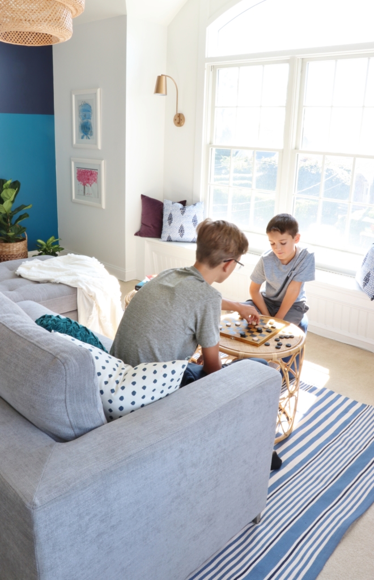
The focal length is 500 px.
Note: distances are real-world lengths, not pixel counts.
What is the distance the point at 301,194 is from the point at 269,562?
3135 mm

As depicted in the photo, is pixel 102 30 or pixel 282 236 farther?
pixel 102 30

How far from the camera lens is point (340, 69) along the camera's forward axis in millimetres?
3871

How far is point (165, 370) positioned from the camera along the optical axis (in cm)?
162

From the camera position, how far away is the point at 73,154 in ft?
18.3

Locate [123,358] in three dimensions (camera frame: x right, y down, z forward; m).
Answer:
(-0.24, 0.26, 1.90)

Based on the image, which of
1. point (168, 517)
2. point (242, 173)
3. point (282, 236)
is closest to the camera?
point (168, 517)

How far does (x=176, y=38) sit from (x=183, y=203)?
159 centimetres

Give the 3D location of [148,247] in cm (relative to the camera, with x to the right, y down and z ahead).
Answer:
(-40, -44, 512)

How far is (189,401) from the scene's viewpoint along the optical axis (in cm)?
158

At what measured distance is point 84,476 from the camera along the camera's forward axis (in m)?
1.23

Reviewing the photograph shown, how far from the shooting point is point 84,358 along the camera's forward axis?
1.38m

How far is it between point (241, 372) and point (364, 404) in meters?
1.51

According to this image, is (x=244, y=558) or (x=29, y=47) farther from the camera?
(x=29, y=47)

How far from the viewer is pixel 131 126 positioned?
4887 millimetres

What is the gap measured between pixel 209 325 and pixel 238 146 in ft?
10.5

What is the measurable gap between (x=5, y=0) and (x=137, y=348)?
6.13 feet

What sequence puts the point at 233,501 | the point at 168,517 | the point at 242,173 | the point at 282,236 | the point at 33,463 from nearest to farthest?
the point at 33,463
the point at 168,517
the point at 233,501
the point at 282,236
the point at 242,173

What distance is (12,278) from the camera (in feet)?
11.9

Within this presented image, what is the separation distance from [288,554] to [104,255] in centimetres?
411

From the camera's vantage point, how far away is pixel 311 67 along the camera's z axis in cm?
404

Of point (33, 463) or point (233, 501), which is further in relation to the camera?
point (233, 501)

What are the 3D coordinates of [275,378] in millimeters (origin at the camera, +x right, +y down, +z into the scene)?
(322, 322, 1812)
